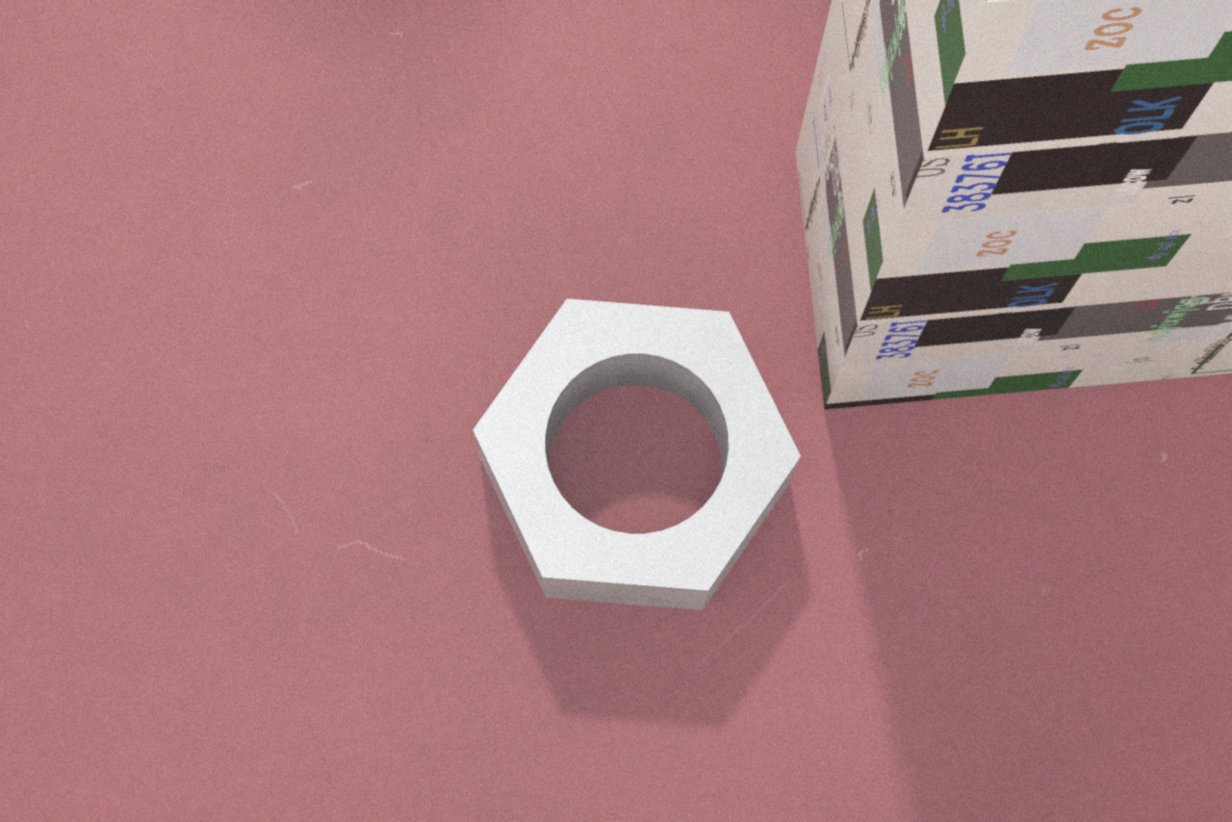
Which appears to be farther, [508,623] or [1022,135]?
[508,623]

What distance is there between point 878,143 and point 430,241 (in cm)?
10.7

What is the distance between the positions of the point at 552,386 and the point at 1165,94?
0.13 metres

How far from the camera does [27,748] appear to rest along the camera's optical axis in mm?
377

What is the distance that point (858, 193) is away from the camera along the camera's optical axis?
0.32 meters

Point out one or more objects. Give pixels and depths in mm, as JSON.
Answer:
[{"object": "nut", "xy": [675, 366], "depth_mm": 371}]

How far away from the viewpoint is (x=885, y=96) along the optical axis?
0.29 m

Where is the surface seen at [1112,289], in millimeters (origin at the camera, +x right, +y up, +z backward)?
(61, 15, -330)

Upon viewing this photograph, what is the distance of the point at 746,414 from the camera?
36.7 cm

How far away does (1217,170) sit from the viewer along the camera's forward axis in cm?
28.2

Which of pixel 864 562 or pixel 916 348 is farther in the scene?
pixel 864 562

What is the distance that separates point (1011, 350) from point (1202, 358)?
1.32 inches

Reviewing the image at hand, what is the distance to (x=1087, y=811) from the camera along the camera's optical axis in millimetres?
376

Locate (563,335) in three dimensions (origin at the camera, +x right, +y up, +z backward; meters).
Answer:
(-0.007, 0.010, -0.369)

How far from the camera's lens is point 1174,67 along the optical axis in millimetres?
247

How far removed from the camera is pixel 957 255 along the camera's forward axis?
1.007 feet

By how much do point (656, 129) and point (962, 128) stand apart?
0.14 metres

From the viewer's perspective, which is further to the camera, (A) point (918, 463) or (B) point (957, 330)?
(A) point (918, 463)
